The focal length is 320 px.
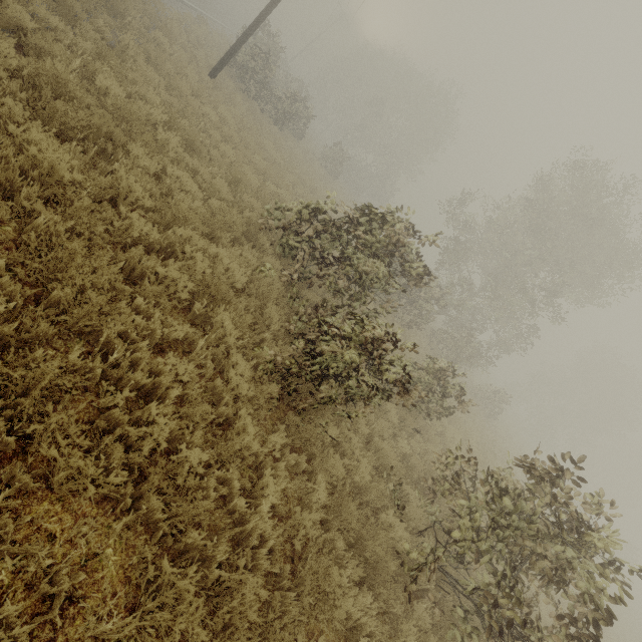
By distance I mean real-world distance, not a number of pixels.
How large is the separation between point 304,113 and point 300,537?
2550 centimetres

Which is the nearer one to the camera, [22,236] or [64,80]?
[22,236]

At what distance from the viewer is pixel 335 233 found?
24.4 ft

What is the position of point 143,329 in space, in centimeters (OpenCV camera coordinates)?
(-228, 11, 413)

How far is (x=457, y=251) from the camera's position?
21.1m

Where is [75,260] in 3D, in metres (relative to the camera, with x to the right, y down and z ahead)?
(-2.58, -0.64, 3.38)

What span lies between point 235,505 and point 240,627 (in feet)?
3.50

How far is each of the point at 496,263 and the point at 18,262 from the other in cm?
2309

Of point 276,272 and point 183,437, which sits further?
point 276,272

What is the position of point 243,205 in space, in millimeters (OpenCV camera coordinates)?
(-2004, -2986, 8273)

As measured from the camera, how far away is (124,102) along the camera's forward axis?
6410 mm

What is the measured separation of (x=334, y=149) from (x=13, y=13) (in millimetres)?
25539

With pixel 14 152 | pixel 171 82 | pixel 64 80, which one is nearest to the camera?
pixel 14 152

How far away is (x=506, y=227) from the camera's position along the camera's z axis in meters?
19.7

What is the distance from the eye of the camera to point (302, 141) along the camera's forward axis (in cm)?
2859

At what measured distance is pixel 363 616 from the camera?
410 centimetres

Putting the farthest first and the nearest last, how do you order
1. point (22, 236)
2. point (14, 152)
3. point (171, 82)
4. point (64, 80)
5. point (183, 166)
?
1. point (171, 82)
2. point (183, 166)
3. point (64, 80)
4. point (14, 152)
5. point (22, 236)

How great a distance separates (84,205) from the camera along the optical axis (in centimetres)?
393

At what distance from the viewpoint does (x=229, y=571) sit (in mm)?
3121

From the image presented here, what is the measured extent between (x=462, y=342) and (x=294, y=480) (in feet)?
58.9

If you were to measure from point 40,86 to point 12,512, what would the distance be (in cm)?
580

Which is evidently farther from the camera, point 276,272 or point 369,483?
point 276,272
